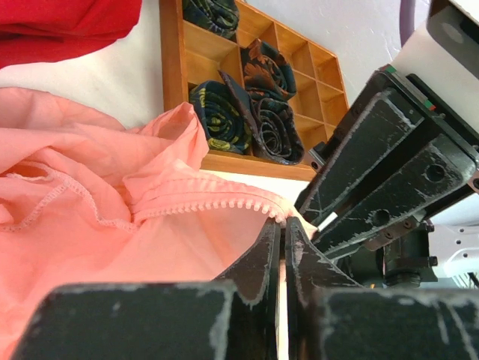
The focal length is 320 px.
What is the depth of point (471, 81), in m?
0.129
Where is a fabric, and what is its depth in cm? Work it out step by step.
Position in the image: (228, 134)
Edge pixels: (202, 83), (237, 153)
Size in pixels = √((237 − 202)² + (153 − 83)²) = 78 px
Real size ≈ 8.8 cm
Distance = focal length × real size / size in pixels = 320 × 8.8 / 78 = 36.1 cm
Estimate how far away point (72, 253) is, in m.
0.214
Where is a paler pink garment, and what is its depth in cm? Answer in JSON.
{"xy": [96, 206], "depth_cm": 22.1}
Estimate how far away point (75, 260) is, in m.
0.215
